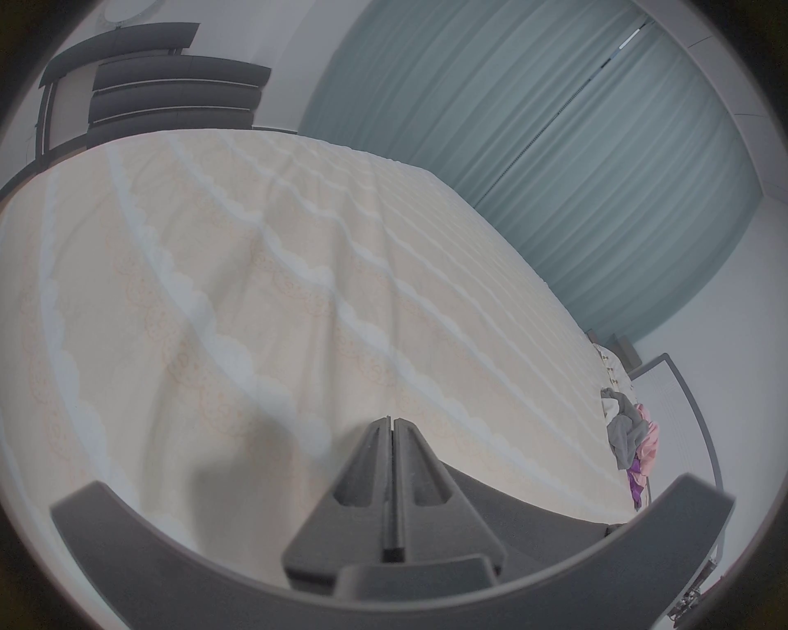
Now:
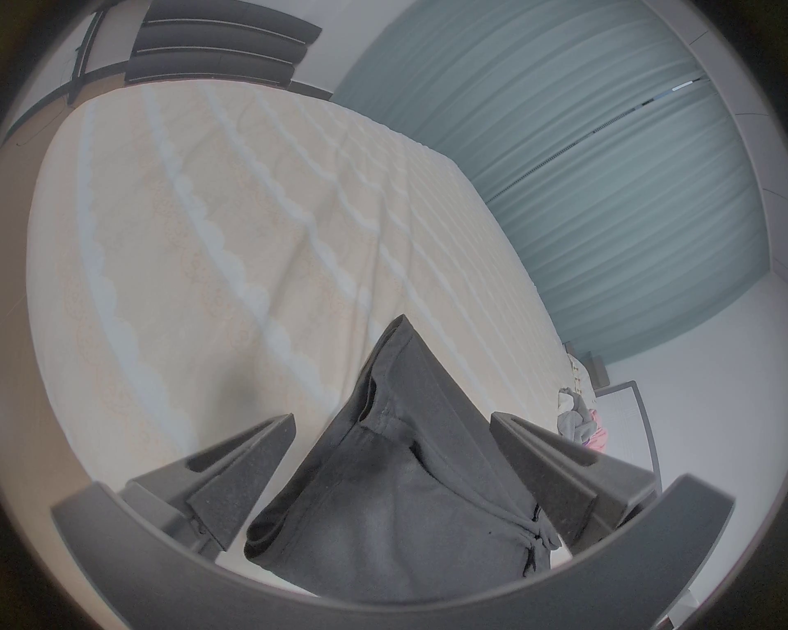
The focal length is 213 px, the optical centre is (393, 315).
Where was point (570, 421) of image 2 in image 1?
[620, 430]
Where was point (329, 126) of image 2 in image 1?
[266, 155]
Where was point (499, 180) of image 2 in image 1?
[482, 180]
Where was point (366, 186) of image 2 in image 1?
[314, 218]
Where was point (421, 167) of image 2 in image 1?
[394, 181]
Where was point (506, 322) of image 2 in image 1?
[535, 345]
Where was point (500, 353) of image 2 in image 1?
[540, 394]
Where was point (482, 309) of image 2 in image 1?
[507, 342]
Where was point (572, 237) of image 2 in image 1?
[570, 220]
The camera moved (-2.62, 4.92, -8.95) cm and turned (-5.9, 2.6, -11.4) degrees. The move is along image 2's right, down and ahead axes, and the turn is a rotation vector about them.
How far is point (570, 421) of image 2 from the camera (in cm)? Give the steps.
In image 1: (620, 430)
Lens distortion: too large to triangulate
Depth by eye ≈ 49.5 cm
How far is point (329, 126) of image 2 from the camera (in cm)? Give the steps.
In image 1: (266, 155)
Lens distortion: too large to triangulate
Depth by eye ≈ 28.2 cm
